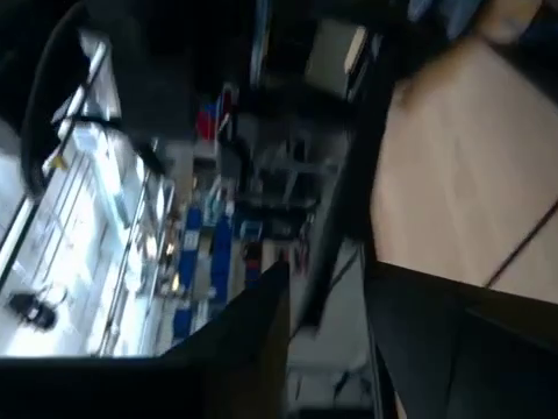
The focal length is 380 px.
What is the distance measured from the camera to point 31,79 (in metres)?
0.182

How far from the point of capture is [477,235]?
1.036 ft

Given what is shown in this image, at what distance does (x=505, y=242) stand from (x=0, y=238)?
4.205 metres

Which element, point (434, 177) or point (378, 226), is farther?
point (378, 226)

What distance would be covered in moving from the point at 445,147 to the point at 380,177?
0.523ft

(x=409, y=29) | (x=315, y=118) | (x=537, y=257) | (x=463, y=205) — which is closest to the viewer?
(x=409, y=29)

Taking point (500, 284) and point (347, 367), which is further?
point (347, 367)

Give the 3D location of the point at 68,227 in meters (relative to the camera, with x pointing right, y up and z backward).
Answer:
(-2.336, -0.201, -4.268)

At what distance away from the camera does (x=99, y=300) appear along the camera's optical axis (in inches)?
186.71

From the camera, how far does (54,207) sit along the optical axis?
4.096 m

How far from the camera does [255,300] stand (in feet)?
0.247

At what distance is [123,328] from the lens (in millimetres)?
4693

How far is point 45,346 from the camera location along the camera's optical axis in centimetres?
413.9

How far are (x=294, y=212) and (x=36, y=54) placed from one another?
3.953 m

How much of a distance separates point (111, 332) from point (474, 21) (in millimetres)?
5156

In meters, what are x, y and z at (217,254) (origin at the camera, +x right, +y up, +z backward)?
(-0.681, -0.503, -4.270)

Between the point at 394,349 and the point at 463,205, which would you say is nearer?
the point at 394,349

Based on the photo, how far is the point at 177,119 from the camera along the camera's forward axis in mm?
179

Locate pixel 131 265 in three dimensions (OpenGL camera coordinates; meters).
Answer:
(-1.836, -0.707, -4.790)

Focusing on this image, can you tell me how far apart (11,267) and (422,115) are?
161.06 inches

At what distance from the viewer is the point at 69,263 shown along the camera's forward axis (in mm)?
4336

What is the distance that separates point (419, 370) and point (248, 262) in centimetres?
496.0

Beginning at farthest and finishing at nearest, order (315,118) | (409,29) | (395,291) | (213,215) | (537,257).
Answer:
(213,215) > (537,257) > (315,118) > (409,29) > (395,291)
